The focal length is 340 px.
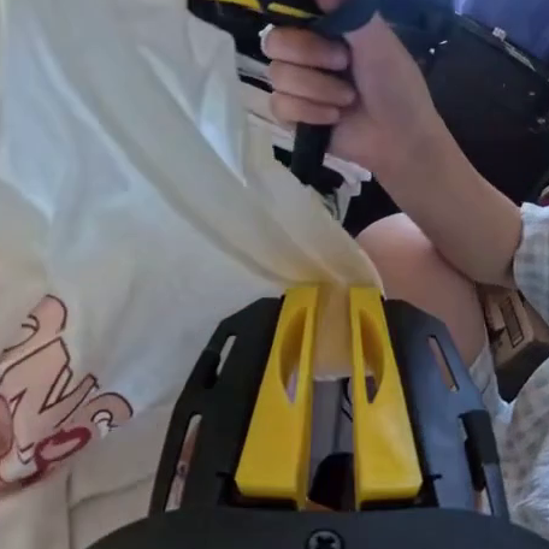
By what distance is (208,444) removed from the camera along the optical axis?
0.230 feet

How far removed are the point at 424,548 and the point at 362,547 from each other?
0.033ft

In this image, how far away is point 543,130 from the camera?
2.836 ft

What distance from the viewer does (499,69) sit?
2.710 feet

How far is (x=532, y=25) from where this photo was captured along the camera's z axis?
715mm

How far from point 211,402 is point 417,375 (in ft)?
0.17

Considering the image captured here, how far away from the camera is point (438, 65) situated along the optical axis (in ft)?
2.94

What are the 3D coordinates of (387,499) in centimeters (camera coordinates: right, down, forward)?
(2.1, 4.6, 5.6)

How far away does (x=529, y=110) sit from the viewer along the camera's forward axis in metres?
0.85

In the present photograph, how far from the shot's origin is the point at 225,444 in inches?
2.73

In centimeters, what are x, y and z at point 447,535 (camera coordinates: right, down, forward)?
(2.6, 4.4, 4.0)

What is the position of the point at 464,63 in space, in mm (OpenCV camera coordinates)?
(595, -711, 862)

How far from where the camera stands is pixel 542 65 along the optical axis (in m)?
0.77

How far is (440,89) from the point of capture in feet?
3.09
